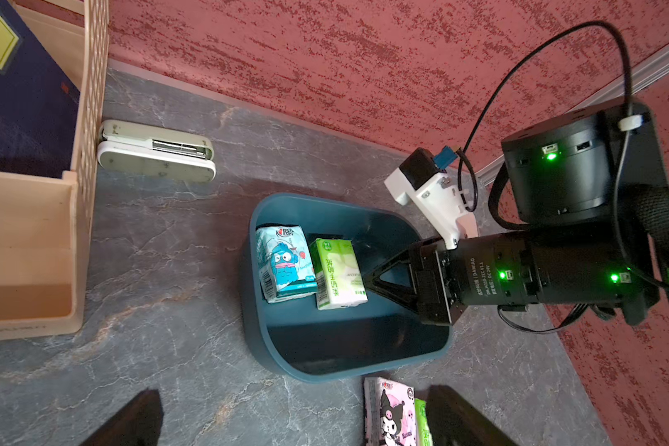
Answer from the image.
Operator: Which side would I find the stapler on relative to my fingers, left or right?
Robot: left
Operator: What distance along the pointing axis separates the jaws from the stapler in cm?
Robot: 21.5
